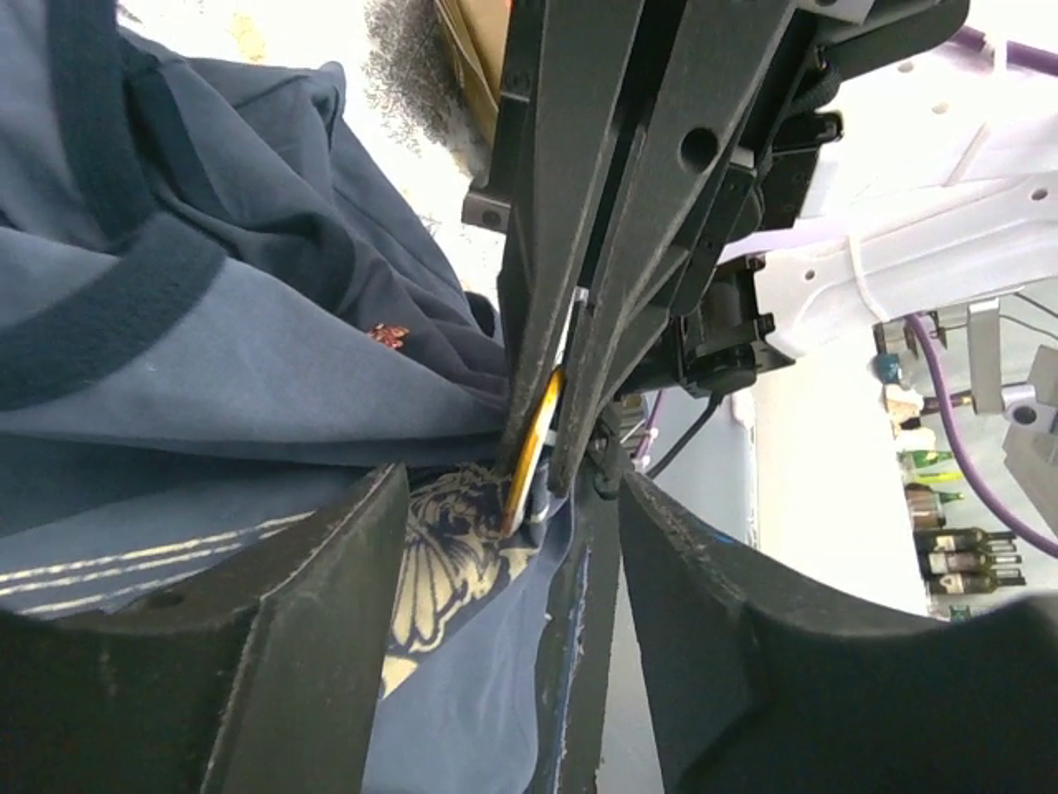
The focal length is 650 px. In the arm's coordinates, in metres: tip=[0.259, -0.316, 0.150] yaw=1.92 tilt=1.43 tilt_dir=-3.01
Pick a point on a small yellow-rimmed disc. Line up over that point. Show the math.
Small yellow-rimmed disc: pixel (546, 412)
Going straight down, the gripper lands at: (510, 481)
Offset right in the picture ≈ -0.008 m (measured in the arm's xy plane; from this camera angle, the point appears right of the landing spot)
Offset up in the picture ≈ 0.010 m
Picture right, in the arm's axes = (cos(yaw), sin(yaw)) = (cos(1.92), sin(1.92)) = (-0.342, 0.940)
Picture up, in the arm's axes = (-sin(yaw), cos(yaw)) = (-0.940, -0.342)
Move = offset right · picture right + offset up · picture up = -0.008 · (-0.342, 0.940) + 0.010 · (-0.940, -0.342) = (-0.007, -0.011) m
Target = tip + move = (0.259, -0.316) + (-0.007, -0.011) = (0.252, -0.327) m
Distance to move = √((-0.007)² + (-0.011)²) = 0.013 m
Already lined up (within 0.02 m)? 0.013 < 0.02, so yes
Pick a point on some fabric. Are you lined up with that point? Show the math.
Fabric: pixel (333, 354)
Going straight down, the gripper lands at: (510, 481)
Offset right in the picture ≈ -0.027 m
Offset up in the picture ≈ 0.031 m
Picture right, in the arm's axes = (cos(yaw), sin(yaw)) = (cos(1.92), sin(1.92)) = (-0.342, 0.940)
Picture up, in the arm's axes = (-sin(yaw), cos(yaw)) = (-0.940, -0.342)
Move = offset right · picture right + offset up · picture up = -0.027 · (-0.342, 0.940) + 0.031 · (-0.940, -0.342) = (-0.020, -0.036) m
Target = tip + move = (0.259, -0.316) + (-0.020, -0.036) = (0.239, -0.352) m
Distance to move = √((-0.020)² + (-0.036)²) = 0.041 m
Lined up (within 0.02 m)? 0.041 ≥ 0.02, so no
